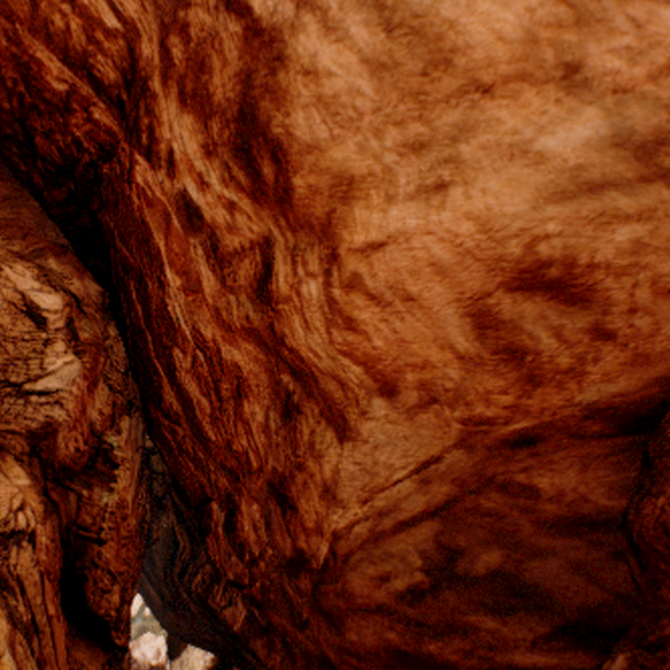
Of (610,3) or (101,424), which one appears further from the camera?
(101,424)

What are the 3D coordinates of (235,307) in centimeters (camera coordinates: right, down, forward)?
(-185, -47, 1153)

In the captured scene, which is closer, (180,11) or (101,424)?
(180,11)

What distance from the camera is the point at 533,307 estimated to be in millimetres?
9660

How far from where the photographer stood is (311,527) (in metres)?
11.5

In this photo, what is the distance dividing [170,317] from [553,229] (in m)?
7.28

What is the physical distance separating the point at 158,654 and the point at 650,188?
114ft

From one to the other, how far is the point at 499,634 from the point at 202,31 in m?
11.0

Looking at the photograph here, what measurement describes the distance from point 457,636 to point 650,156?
7.97m

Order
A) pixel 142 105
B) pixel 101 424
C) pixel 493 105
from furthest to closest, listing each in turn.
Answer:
1. pixel 101 424
2. pixel 142 105
3. pixel 493 105

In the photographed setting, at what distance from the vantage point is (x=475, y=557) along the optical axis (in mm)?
10944

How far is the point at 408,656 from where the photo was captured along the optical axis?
459 inches

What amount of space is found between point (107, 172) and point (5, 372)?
210 inches

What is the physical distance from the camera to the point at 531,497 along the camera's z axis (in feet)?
35.5

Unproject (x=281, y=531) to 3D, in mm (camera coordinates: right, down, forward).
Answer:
(-1080, 3809, 12244)

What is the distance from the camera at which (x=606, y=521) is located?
11045 millimetres

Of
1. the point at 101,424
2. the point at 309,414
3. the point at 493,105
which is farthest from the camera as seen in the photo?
the point at 101,424

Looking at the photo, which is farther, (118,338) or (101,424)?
(118,338)

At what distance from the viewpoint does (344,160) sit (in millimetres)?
9420

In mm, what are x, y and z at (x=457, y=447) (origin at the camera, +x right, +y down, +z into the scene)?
(1850, 1823, 10762)

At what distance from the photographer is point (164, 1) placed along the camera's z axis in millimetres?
10895

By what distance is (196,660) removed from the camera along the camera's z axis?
32.2 m

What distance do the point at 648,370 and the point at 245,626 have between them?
1123cm
